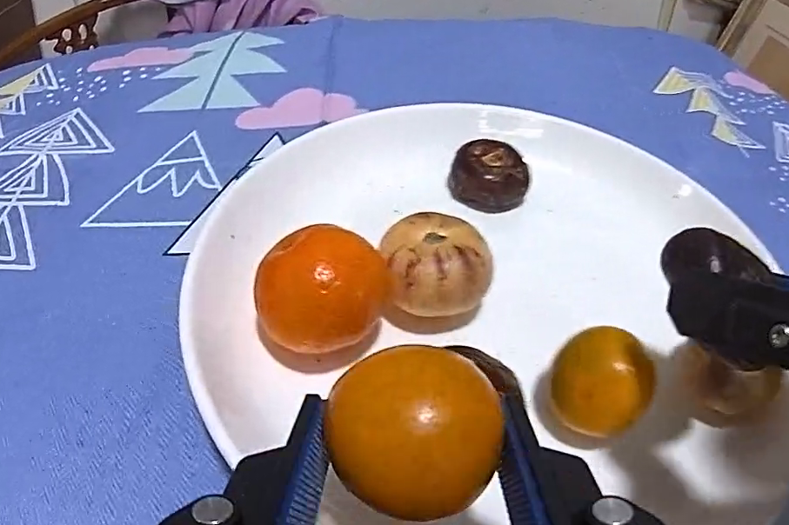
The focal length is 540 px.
If this photo were rotated 180 degrees, which would then sit nearer the bottom edge, the tan fruit at (437, 263) or the small dark fruit at (489, 176)?

the small dark fruit

To centre the white plate at (593, 150) by trimming the frame, which side should I trim, left or right?

left

